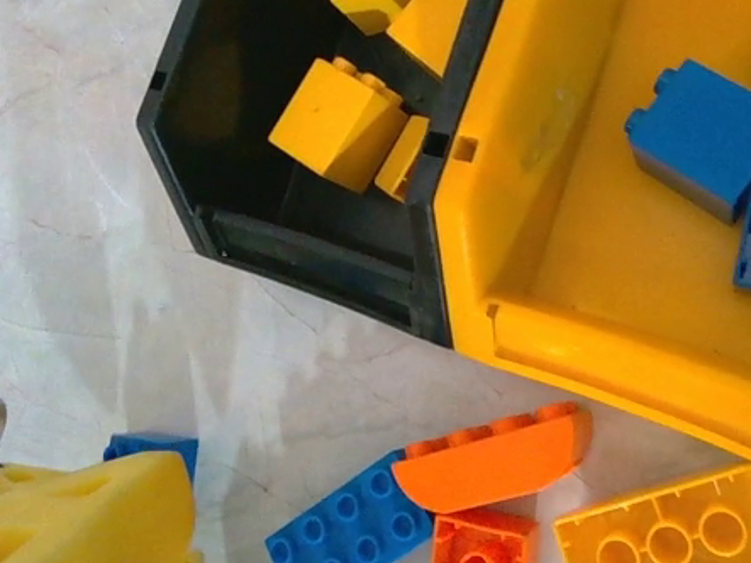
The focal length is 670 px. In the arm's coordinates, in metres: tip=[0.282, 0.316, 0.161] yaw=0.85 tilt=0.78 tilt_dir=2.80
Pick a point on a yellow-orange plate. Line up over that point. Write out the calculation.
Yellow-orange plate: at (665, 545)
Spot straight below the gripper: (620, 436)
Gap right in the image ≈ 0.014 m
Gap up in the image ≈ -0.029 m
Image right, in the arm's axes = (cos(yaw), sin(yaw)) = (cos(0.85), sin(0.85)) = (0.660, 0.751)
Image up, in the arm's axes = (-sin(yaw), cos(yaw)) = (-0.751, 0.660)
Move = gap right · image right + gap up · image up = 0.014 · (0.660, 0.751) + (-0.029) · (-0.751, 0.660) = (0.031, -0.009) m
New position = tip + move = (0.282, 0.316) + (0.031, -0.009) = (0.313, 0.307) m
Distance to move = √(0.031² + (-0.009)²) = 0.032 m
Lined up before the move (within 0.02 m)? 0.032 ≥ 0.02, so no
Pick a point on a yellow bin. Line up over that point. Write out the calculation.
Yellow bin: at (607, 163)
Spot straight below the gripper: (620, 436)
Gap right in the image ≈ 0.003 m
Gap up in the image ≈ 0.096 m
Image right, in the arm's axes = (cos(yaw), sin(yaw)) = (cos(0.85), sin(0.85)) = (0.660, 0.751)
Image up, in the arm's axes = (-sin(yaw), cos(yaw)) = (-0.751, 0.660)
Move = gap right · image right + gap up · image up = 0.003 · (0.660, 0.751) + 0.096 · (-0.751, 0.660) = (-0.070, 0.066) m
New position = tip + move = (0.282, 0.316) + (-0.070, 0.066) = (0.212, 0.382) m
Distance to move = √((-0.070)² + 0.066²) = 0.096 m
Lined up before the move (within 0.02 m)? 0.096 ≥ 0.02, so no
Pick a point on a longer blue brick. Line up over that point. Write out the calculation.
Longer blue brick: at (348, 531)
Spot straight below the gripper: (620, 436)
Gap right in the image ≈ -0.093 m
Gap up in the image ≈ -0.032 m
Image right, in the arm's axes = (cos(yaw), sin(yaw)) = (cos(0.85), sin(0.85)) = (0.660, 0.751)
Image up, in the arm's axes = (-sin(yaw), cos(yaw)) = (-0.751, 0.660)
Move = gap right · image right + gap up · image up = -0.093 · (0.660, 0.751) + (-0.032) · (-0.751, 0.660) = (-0.037, -0.091) m
New position = tip + move = (0.282, 0.316) + (-0.037, -0.091) = (0.245, 0.225) m
Distance to move = √((-0.037)² + (-0.091)²) = 0.098 m
Lined up before the move (within 0.02 m)? 0.098 ≥ 0.02, so no
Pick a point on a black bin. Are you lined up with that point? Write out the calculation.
Black bin: at (205, 112)
Spot straight below the gripper: (620, 436)
Gap right in the image ≈ -0.134 m
Gap up in the image ≈ 0.116 m
Image right, in the arm's axes = (cos(yaw), sin(yaw)) = (cos(0.85), sin(0.85)) = (0.660, 0.751)
Image up, in the arm's axes = (-sin(yaw), cos(yaw)) = (-0.751, 0.660)
Move = gap right · image right + gap up · image up = -0.134 · (0.660, 0.751) + 0.116 · (-0.751, 0.660) = (-0.176, -0.024) m
New position = tip + move = (0.282, 0.316) + (-0.176, -0.024) = (0.106, 0.292) m
Distance to move = √((-0.176)² + (-0.024)²) = 0.178 m
Lined up (within 0.02 m)? 0.178 ≥ 0.02, so no
